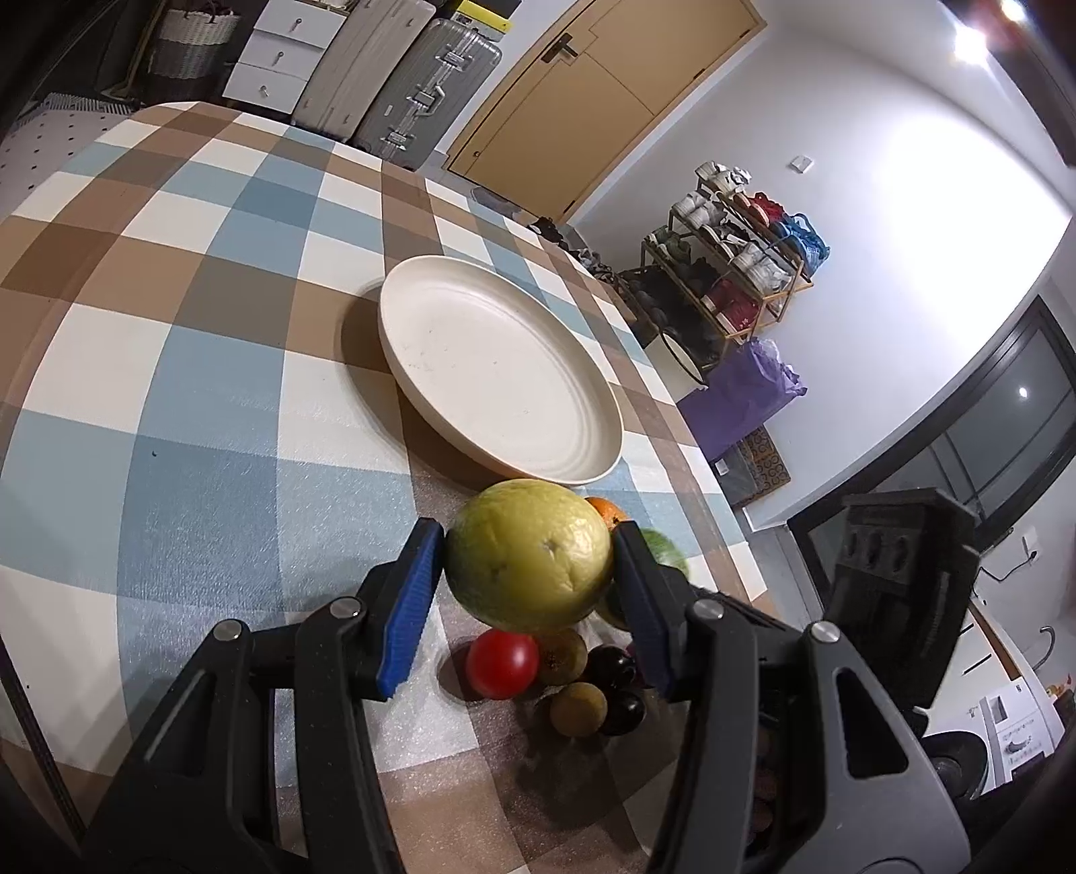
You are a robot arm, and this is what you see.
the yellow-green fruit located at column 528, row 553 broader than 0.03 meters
yes

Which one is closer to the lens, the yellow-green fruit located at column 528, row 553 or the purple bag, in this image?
In this photo, of the yellow-green fruit located at column 528, row 553 and the purple bag, the one closer to the camera is the yellow-green fruit.

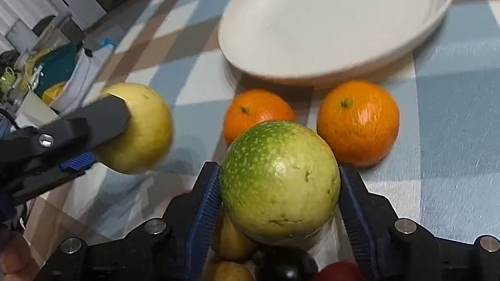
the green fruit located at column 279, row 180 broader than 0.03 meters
yes

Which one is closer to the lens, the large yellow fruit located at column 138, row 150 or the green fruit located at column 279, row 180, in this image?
In this photo, of the large yellow fruit located at column 138, row 150 and the green fruit located at column 279, row 180, the one closer to the camera is the green fruit.

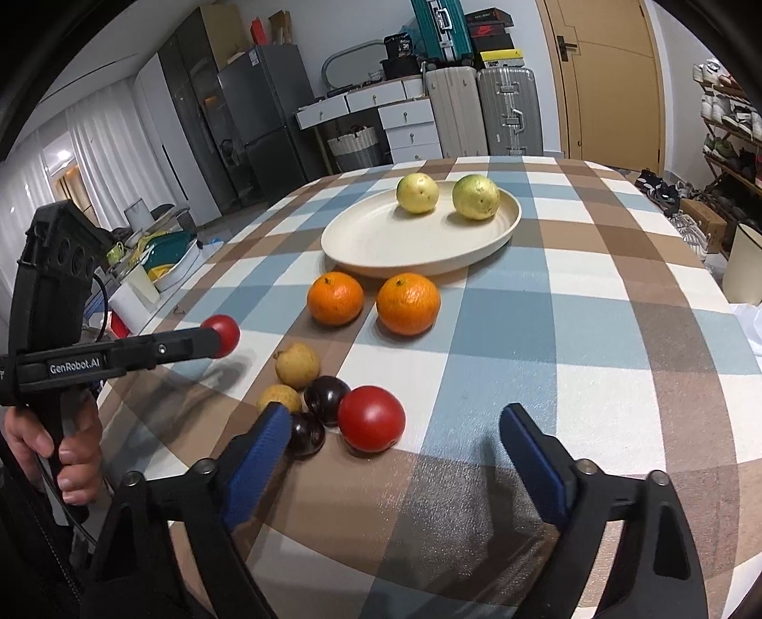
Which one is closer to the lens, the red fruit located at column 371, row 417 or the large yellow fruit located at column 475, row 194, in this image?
In this photo, of the red fruit located at column 371, row 417 and the large yellow fruit located at column 475, row 194, the one closer to the camera is the red fruit.

